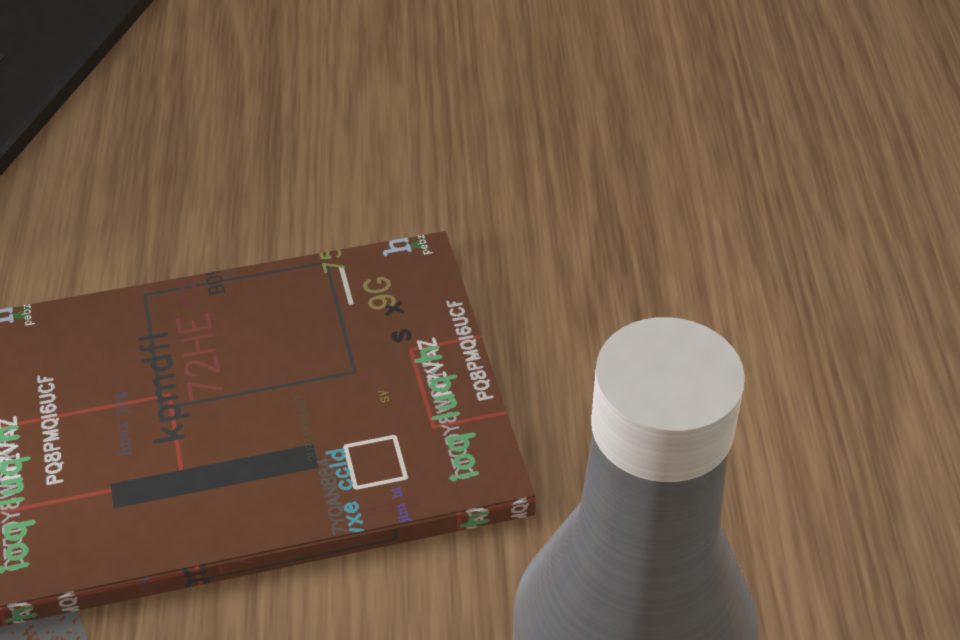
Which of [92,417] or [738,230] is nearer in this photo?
[92,417]

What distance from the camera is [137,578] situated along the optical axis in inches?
21.53

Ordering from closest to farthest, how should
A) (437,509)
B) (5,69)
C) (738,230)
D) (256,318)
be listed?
1. (437,509)
2. (256,318)
3. (738,230)
4. (5,69)

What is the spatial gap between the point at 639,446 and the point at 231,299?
0.343 meters

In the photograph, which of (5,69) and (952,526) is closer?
(952,526)

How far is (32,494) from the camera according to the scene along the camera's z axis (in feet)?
1.869

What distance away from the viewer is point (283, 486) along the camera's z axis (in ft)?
1.877

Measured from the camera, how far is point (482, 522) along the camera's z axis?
1.878 feet

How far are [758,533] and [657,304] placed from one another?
4.54 inches

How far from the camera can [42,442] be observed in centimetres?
58.5

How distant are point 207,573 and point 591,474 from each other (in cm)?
24.8

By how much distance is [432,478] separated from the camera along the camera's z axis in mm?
575

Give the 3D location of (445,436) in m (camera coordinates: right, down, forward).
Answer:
(-0.013, 0.043, 0.588)

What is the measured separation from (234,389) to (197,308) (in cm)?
4.6

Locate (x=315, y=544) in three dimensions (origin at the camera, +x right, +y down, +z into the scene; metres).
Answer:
(-0.058, 0.079, 0.557)

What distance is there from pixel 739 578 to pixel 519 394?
0.247 meters

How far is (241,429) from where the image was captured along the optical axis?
590 millimetres

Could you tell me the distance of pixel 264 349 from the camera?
0.616 m

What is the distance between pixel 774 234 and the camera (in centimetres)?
67.5

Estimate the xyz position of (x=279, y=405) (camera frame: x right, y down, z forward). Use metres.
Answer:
(-0.075, 0.032, 0.597)

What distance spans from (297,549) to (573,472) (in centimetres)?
10.7

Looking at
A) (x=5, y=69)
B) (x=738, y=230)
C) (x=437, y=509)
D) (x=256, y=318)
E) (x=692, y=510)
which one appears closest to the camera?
(x=692, y=510)

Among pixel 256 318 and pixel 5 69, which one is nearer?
pixel 256 318
